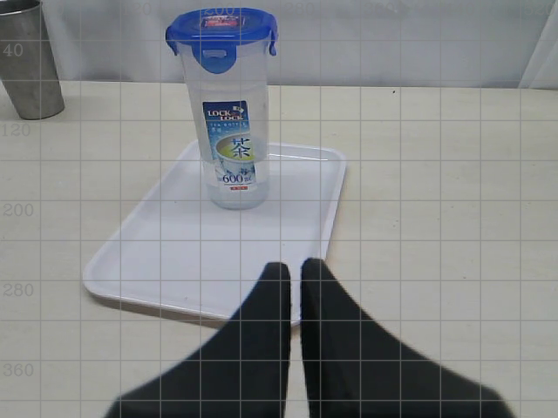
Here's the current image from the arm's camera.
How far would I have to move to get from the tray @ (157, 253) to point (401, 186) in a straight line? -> Approximately 27.0 centimetres
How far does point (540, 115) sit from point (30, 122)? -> Approximately 73.4 centimetres
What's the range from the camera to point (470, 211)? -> Approximately 44.5 centimetres
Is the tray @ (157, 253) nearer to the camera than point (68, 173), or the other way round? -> The tray @ (157, 253)
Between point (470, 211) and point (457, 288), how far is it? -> Approximately 11.3 centimetres
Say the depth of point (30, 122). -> Approximately 62.3 centimetres
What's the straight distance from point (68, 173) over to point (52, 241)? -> Approximately 12.4 centimetres
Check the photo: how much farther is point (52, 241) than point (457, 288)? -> Approximately 5.4 centimetres
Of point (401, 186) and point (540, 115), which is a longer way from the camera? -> Point (540, 115)
